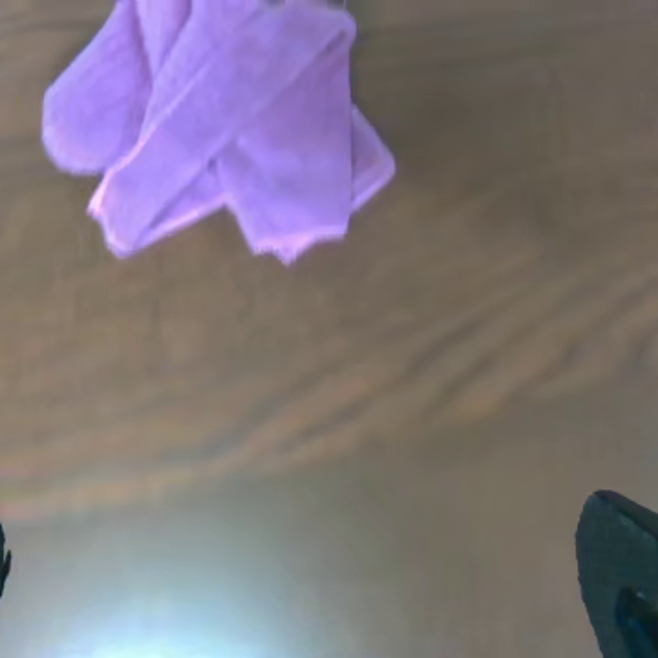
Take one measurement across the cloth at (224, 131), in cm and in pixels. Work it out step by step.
Physical size ≈ 18.6 cm
Edges: (42, 131), (375, 131)
Apparent size = 375 − 42 = 333 px
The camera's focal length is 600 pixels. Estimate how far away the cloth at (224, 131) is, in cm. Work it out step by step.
Depth = focal length × physical size ÷ apparent size = 600 × 18.6 ÷ 333 = 33.5 cm
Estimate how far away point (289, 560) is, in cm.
31.2
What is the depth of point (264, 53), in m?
0.30
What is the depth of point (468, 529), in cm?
30.9
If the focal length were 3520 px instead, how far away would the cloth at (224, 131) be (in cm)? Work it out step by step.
Depth = focal length × physical size ÷ apparent size = 3520 × 18.6 ÷ 333 = 196.6 cm
